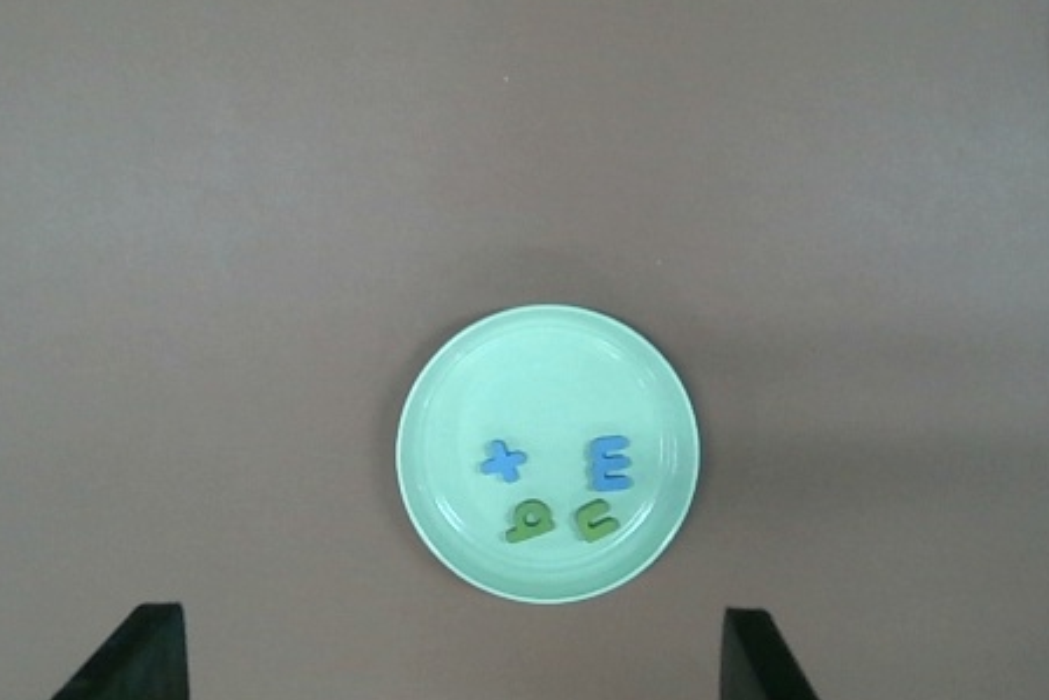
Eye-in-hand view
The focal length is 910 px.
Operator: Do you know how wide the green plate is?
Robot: Around 0.201 metres across.
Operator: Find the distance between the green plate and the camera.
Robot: I'd estimate 0.621 metres.
